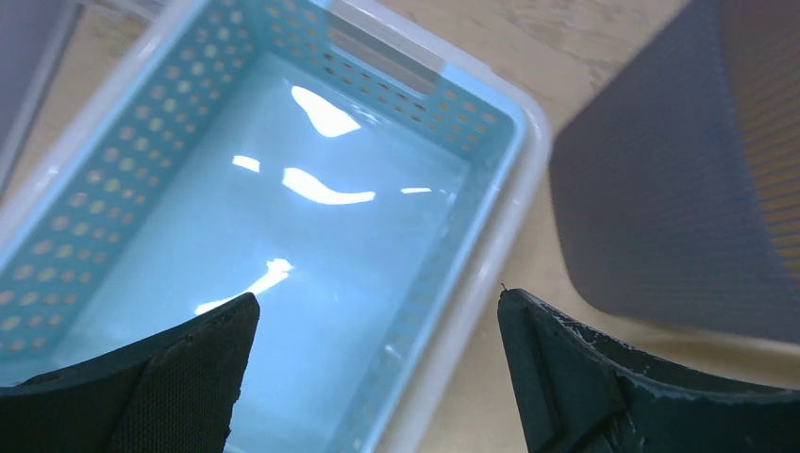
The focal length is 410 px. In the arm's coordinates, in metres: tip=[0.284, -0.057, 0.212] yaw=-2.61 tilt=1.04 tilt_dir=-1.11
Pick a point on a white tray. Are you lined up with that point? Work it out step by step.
White tray: pixel (528, 189)
Going straight down, the gripper lands at: (365, 306)
Offset right in the picture: about 0.103 m
Offset up in the picture: about 0.077 m
Picture right, in the arm's axes = (cos(yaw), sin(yaw)) = (cos(-2.61), sin(-2.61)) = (-0.862, -0.507)
Picture up, in the arm's axes = (-sin(yaw), cos(yaw)) = (0.507, -0.862)
Move = offset right * picture right + offset up * picture up = 0.103 * (-0.862, -0.507) + 0.077 * (0.507, -0.862) = (-0.050, -0.119) m
New position = tip + move = (0.284, -0.057) + (-0.050, -0.119) = (0.234, -0.176) m
Length of the move = sqrt((-0.050)^2 + (-0.119)^2) = 0.129 m
Lined up (within 0.02 m)? 0.129 >= 0.02, so no
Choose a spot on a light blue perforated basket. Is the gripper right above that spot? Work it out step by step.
Light blue perforated basket: pixel (141, 160)
Going straight down, the gripper lands at: (365, 306)
Offset right in the picture: about -0.146 m
Offset up in the picture: about 0.088 m
Picture right, in the arm's axes = (cos(yaw), sin(yaw)) = (cos(-2.61), sin(-2.61)) = (-0.862, -0.507)
Picture up, in the arm's axes = (-sin(yaw), cos(yaw)) = (0.507, -0.862)
Move = offset right * picture right + offset up * picture up = -0.146 * (-0.862, -0.507) + 0.088 * (0.507, -0.862) = (0.170, -0.002) m
New position = tip + move = (0.284, -0.057) + (0.170, -0.002) = (0.454, -0.059) m
Length of the move = sqrt(0.170^2 + (-0.002)^2) = 0.170 m
Lined up (within 0.02 m)? 0.170 >= 0.02, so no
